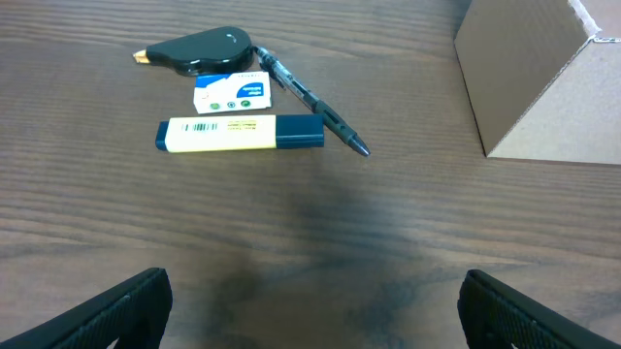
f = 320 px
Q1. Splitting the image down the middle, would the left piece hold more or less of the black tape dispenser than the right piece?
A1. More.

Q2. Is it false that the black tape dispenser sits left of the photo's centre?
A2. No.

